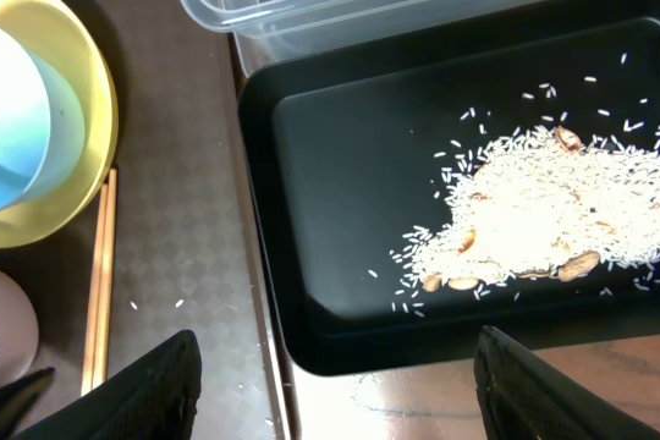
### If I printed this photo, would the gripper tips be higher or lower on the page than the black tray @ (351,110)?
In the photo, the gripper tips appear lower than the black tray @ (351,110).

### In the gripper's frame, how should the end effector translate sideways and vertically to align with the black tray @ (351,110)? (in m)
Go 0.013m to the right and 0.027m up.

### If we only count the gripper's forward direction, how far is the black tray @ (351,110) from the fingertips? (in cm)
Approx. 19.3cm.

